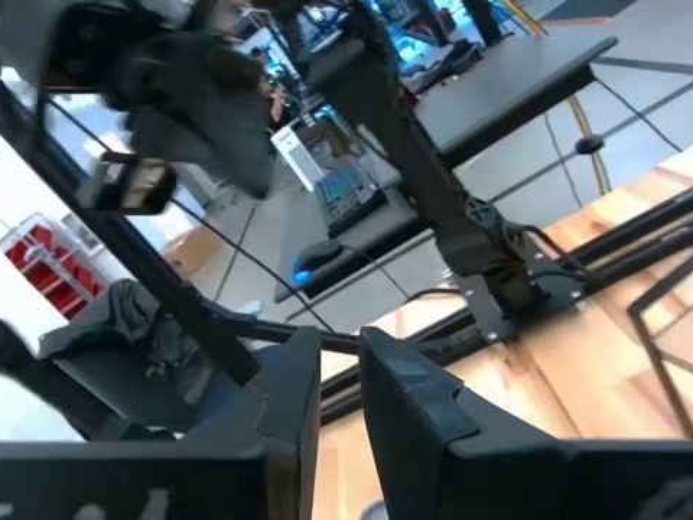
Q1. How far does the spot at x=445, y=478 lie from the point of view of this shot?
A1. Close to 6.2 cm.

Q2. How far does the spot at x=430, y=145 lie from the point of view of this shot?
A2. Close to 51.8 cm.

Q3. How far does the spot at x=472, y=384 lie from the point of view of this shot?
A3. Close to 59.8 cm.

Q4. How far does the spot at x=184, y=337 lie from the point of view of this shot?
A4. Close to 187.5 cm.

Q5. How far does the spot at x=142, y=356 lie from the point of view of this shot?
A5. Close to 169.2 cm.

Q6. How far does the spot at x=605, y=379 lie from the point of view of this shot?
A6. Close to 50.4 cm.

